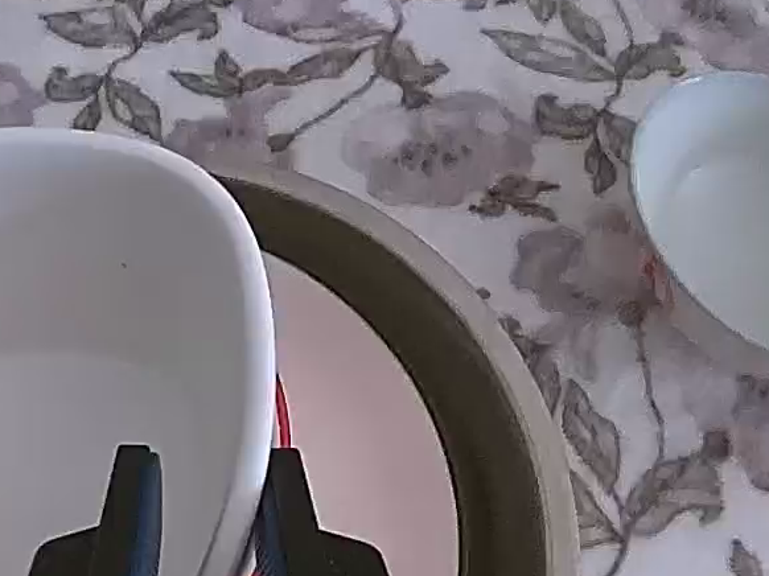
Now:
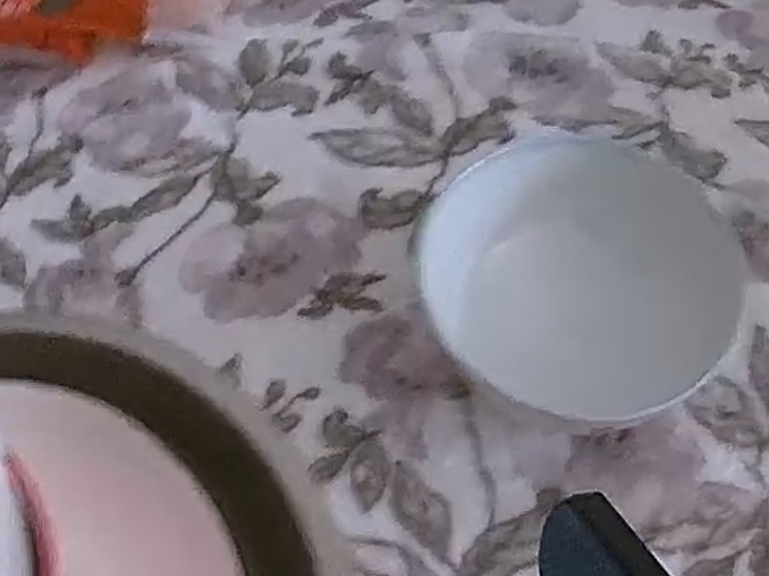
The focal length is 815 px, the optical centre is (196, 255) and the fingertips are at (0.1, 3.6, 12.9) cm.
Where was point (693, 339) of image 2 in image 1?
out of view
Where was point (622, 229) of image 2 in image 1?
out of view
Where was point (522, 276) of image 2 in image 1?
[719, 205]
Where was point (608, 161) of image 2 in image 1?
out of view
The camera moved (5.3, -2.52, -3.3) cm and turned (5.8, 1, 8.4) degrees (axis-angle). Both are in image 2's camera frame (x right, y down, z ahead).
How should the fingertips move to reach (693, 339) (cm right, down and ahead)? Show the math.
Same point in image 1: out of view, so can't triangulate
Depth by eye ≈ 24.1 cm
Right of the camera ≈ 17.0 cm
Down from the camera ≈ 2.9 cm
From the fingertips = (right, down, depth) - fingertips = (17.0, 2.9, 24.1) - (0.1, 3.6, 12.9) = (16.9, -0.7, 11.2) cm
Between the fingers? no
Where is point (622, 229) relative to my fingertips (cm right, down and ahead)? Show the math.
Same point in image 1: out of view, so can't triangulate
Depth by eye ≈ 27.5 cm
Right of the camera ≈ 16.0 cm
Down from the camera ≈ -1.0 cm
From the fingertips = (right, down, depth) - fingertips = (16.0, -1.0, 27.5) - (0.1, 3.6, 12.9) = (15.9, -4.6, 14.6) cm
Between the fingers? no
